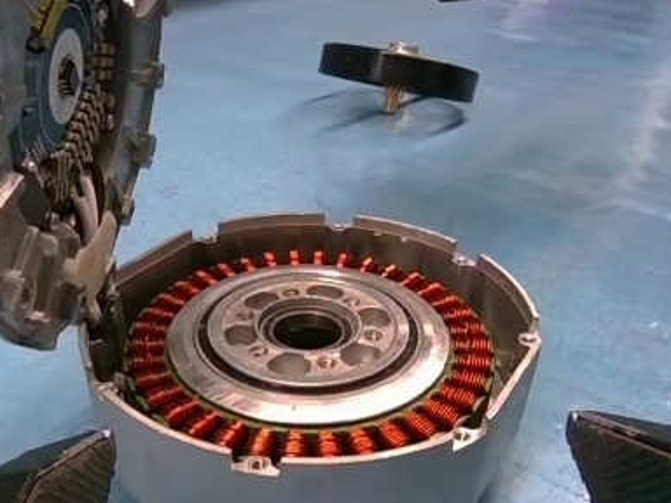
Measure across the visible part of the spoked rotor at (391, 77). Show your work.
Real span ≈ 7.1 cm
Opposite edges: (329, 75), (477, 80)
Apparent span = √((477 − 329)² + (80 − 75)²) = 148 px
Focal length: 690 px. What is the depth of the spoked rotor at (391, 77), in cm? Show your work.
Distance = focal length × real span ÷ apparent span = 690 × 7.1 ÷ 148 = 33.1 cm
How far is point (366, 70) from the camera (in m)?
0.325
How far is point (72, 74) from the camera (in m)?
0.118
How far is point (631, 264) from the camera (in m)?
0.224
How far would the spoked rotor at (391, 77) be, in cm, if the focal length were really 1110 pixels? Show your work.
Distance = focal length × real span ÷ apparent span = 1110 × 7.1 ÷ 148 = 53.2 cm
